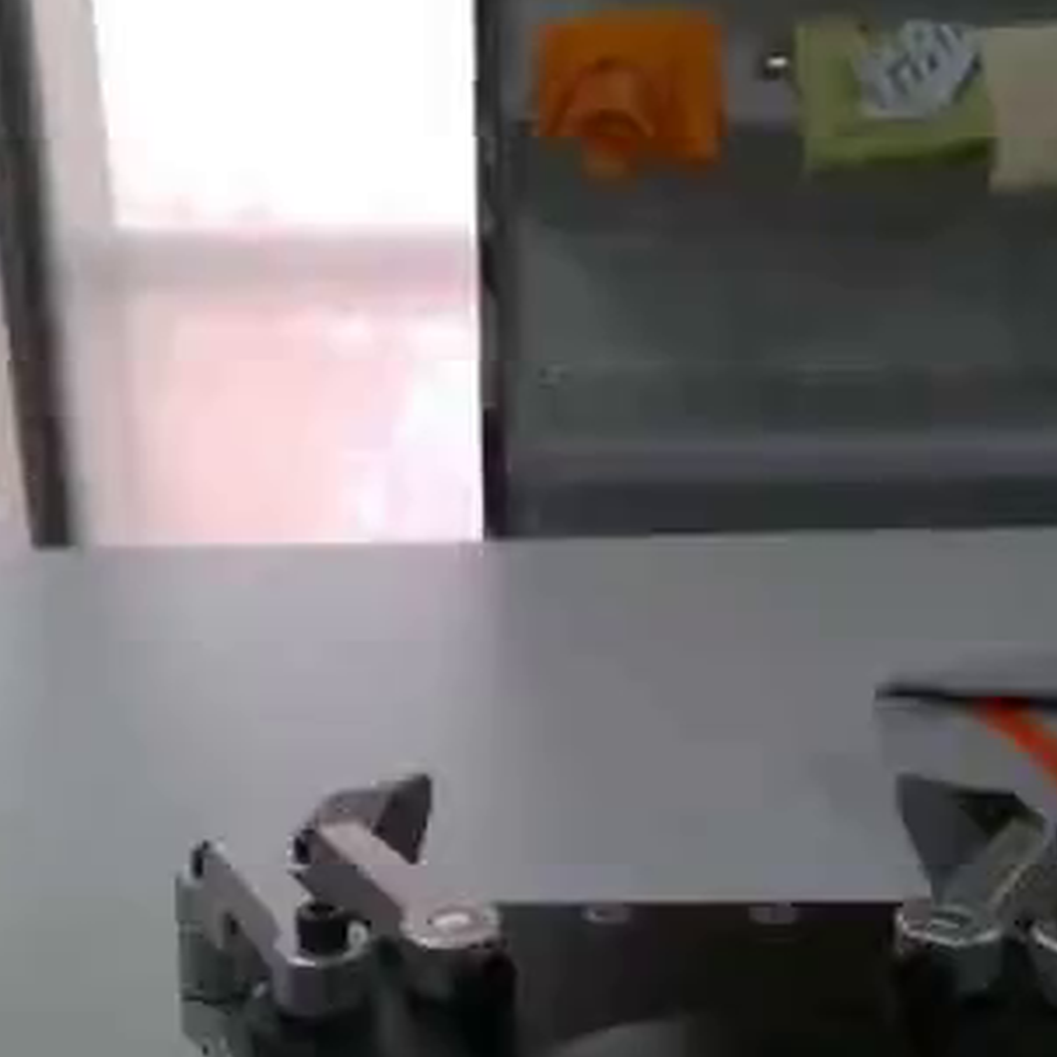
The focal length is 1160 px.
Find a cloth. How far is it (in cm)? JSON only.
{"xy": [631, 92], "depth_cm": 110.4}
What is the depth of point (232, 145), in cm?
168.2
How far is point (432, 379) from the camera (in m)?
1.77
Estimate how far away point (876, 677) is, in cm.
48.4
